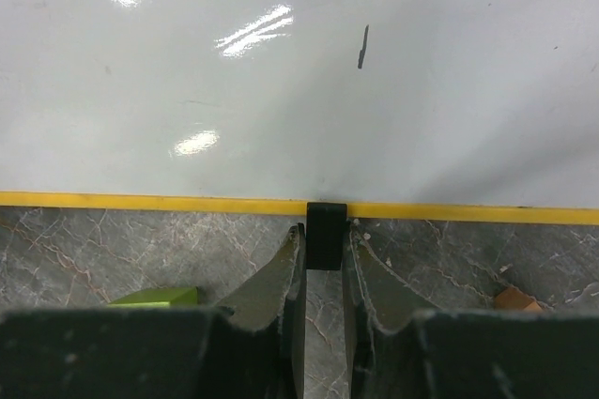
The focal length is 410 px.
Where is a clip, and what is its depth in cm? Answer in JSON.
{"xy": [326, 230], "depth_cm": 14.5}
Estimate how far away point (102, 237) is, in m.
0.17
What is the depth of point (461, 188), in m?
0.16
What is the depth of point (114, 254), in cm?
17.1
